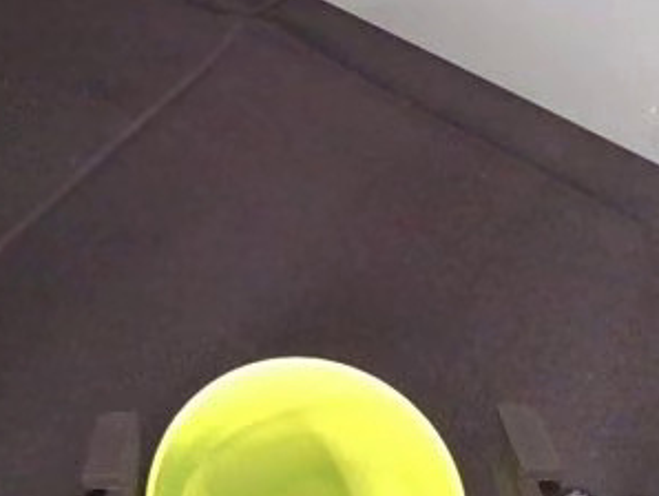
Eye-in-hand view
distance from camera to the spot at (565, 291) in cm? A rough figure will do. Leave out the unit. 35
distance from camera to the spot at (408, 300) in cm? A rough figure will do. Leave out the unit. 34
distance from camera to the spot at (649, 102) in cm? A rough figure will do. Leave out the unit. 68
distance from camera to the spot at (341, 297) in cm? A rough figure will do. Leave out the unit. 34
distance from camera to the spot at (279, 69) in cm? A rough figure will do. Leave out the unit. 41
